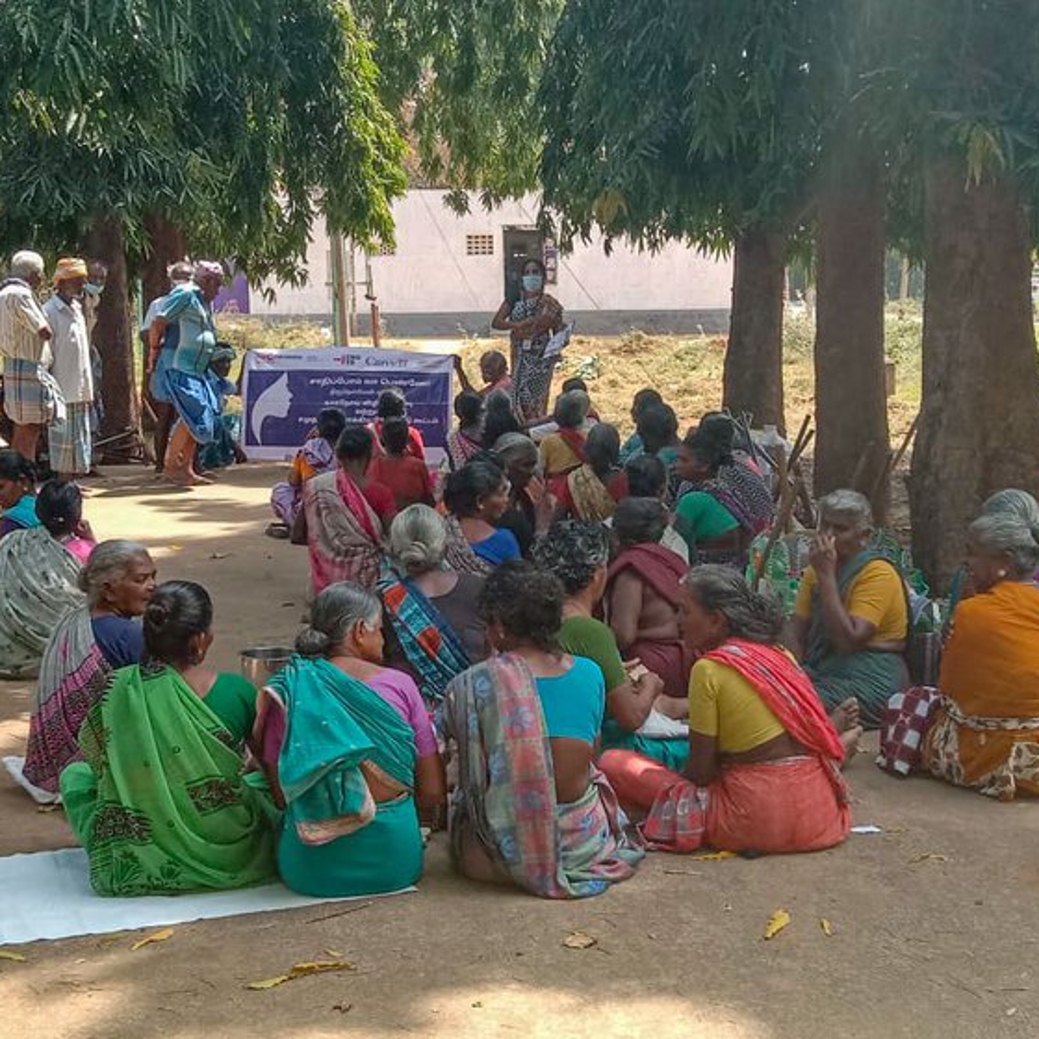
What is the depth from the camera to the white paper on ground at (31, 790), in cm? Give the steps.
Edge pixels: (4, 756), (57, 805)
Physical size parallel to the image plane ≈ 26.1 cm
Apparent size = √((57 − 4)² + (805 − 756)²) = 72 px
Focal length ≈ 1680 px
Depth = focal length × physical size ÷ apparent size = 1680 × 26.1 ÷ 72 = 609.0 cm
